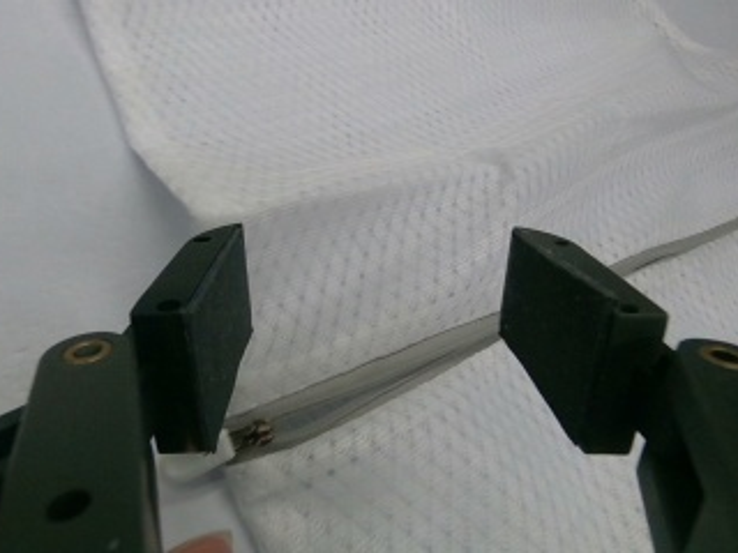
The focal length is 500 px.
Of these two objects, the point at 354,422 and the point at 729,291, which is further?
the point at 729,291

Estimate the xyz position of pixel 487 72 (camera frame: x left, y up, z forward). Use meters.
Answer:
(-0.064, 0.111, 0.276)

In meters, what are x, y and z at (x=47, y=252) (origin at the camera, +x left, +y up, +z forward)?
(0.100, 0.008, 0.150)

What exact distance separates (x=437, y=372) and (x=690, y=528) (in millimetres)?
113

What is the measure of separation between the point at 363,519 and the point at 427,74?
0.209 m

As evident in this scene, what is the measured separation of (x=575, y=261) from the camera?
94 mm

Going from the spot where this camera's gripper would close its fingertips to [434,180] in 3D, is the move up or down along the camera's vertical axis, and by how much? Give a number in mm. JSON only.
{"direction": "up", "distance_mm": 42}

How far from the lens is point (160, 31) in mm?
212

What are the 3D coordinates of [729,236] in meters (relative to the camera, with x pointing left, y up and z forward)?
(-0.189, 0.021, 0.271)

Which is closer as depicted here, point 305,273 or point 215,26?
point 305,273

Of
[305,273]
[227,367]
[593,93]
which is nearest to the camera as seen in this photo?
[227,367]

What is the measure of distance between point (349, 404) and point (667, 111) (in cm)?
28.3

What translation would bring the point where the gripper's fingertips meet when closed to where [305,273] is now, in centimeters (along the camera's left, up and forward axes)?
(2.7, 0.3, 6.4)

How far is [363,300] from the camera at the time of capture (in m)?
0.179

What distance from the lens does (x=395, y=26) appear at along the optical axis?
270 mm

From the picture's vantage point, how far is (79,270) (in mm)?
151

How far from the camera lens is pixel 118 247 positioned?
0.159 metres

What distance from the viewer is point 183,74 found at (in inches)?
8.04

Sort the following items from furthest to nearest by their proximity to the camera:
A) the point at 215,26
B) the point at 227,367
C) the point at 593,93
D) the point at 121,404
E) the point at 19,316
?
the point at 593,93
the point at 215,26
the point at 19,316
the point at 227,367
the point at 121,404

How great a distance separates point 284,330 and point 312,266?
0.089 ft

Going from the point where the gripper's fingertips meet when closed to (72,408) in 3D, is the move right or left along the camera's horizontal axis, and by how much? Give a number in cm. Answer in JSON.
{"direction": "left", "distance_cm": 4.1}

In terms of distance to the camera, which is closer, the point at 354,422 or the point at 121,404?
the point at 121,404

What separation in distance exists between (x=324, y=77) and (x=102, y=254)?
0.131 m

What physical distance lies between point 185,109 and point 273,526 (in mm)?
155

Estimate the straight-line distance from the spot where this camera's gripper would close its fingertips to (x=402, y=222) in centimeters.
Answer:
9.1

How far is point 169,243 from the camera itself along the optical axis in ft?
0.542

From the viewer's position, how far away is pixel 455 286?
195 mm
